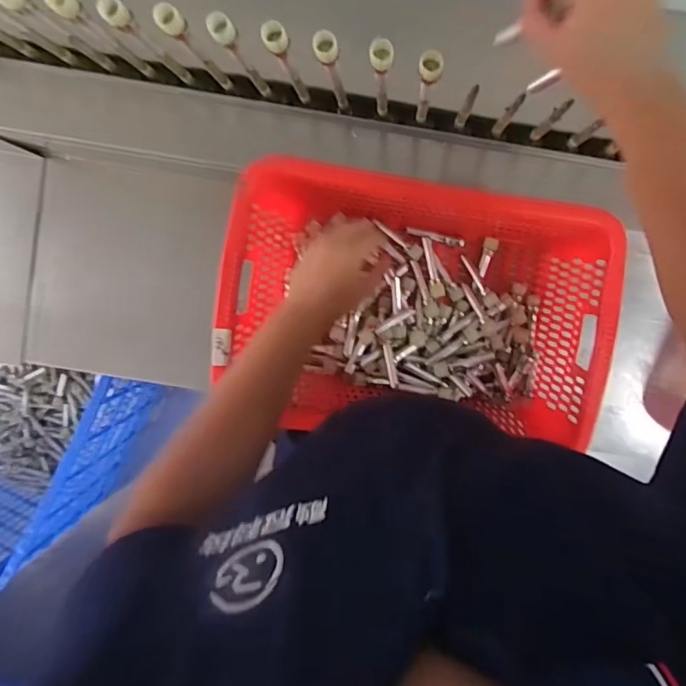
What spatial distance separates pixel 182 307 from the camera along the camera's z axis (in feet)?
3.394

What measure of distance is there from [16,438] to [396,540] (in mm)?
1489

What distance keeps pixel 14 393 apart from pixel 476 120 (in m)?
1.390

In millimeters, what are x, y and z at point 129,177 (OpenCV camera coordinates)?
(-370, -298, 879)

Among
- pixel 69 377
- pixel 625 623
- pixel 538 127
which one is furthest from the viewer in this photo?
pixel 69 377

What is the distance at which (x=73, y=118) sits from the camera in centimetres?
82.5

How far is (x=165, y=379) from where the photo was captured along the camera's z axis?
1.061 meters

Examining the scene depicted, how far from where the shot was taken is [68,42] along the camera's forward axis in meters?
0.557

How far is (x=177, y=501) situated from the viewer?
451mm

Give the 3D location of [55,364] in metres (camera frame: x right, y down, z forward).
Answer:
(-0.492, 0.029, 0.914)

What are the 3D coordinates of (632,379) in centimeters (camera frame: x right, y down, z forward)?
(48.6, 5.8, 77.0)

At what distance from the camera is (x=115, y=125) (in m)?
0.846

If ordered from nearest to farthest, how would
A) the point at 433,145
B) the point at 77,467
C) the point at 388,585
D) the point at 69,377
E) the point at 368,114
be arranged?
the point at 388,585 → the point at 368,114 → the point at 433,145 → the point at 77,467 → the point at 69,377

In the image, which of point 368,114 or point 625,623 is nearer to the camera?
point 625,623

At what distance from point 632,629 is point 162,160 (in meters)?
0.938

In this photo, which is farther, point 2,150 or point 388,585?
point 2,150

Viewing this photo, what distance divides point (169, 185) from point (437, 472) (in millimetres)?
813

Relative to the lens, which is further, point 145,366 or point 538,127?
point 145,366

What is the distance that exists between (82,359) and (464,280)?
2.302 ft

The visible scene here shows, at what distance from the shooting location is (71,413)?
1414 mm

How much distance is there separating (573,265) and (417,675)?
0.630m

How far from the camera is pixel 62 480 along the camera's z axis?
1.235 meters

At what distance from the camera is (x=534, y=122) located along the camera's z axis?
56.1 centimetres
